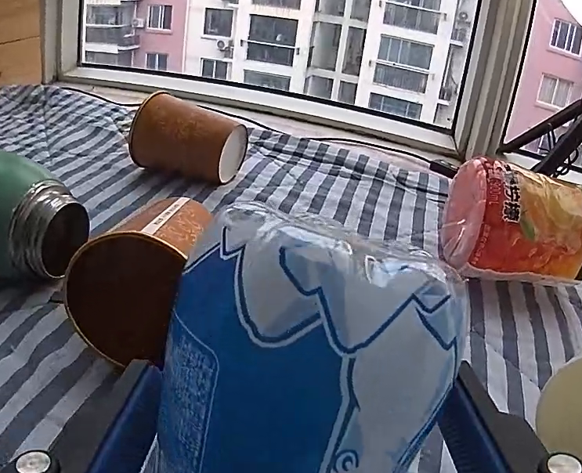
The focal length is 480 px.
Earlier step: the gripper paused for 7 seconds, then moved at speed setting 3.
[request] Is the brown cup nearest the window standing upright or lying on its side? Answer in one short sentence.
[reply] It is lying on its side.
[request] Could you work out the distance between point (269, 135) and the blue cup at pixel (295, 403)? Give it in cm. Answer in a sentence.
[reply] A straight line from point (269, 135) to the blue cup at pixel (295, 403) would be 46.1 cm long.
[request] depth of point (528, 448)
Give it in cm. Answer in a sentence.
[reply] The estimated depth of point (528, 448) from the camera is 7.8 cm.
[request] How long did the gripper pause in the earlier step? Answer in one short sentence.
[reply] The gripper paused for 7 seconds.
[request] Does the camera see point (348, 116) from a shorter distance than the blue cup at pixel (295, 403)? Reply YES or NO.
[reply] NO
[request] Need depth of point (269, 135) from the camera. Give it in cm. Tell me briefly.
[reply] The depth at point (269, 135) is 51.8 cm.
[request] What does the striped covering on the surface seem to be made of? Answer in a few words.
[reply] Woven fabric or cloth
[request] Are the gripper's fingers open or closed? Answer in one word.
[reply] Open
